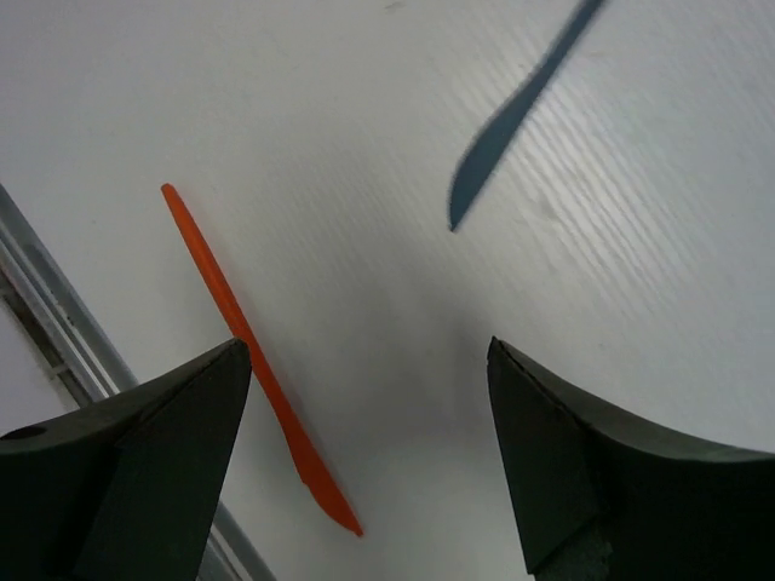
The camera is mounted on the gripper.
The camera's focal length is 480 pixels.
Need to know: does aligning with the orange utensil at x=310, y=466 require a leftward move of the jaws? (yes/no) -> yes
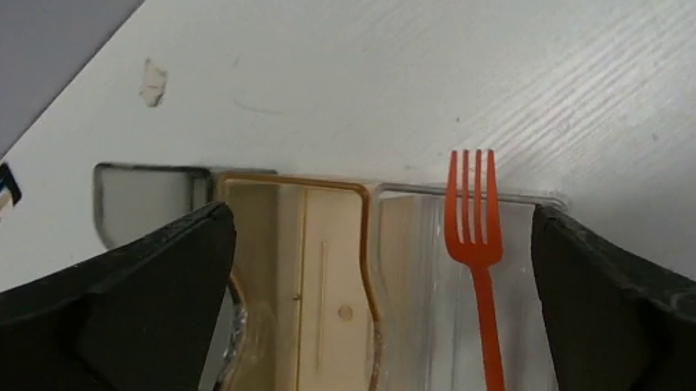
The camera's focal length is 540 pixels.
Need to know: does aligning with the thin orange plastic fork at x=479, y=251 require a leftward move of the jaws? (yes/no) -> no
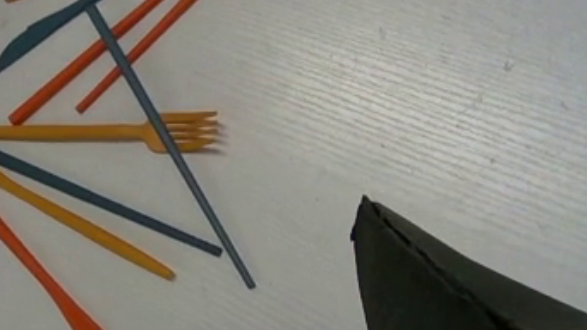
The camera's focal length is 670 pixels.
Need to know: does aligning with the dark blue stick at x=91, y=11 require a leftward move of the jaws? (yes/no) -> yes
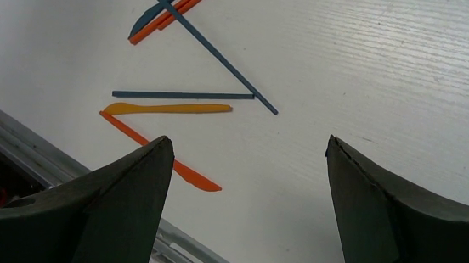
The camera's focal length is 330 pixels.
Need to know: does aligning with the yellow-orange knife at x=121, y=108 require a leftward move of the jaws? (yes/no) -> yes
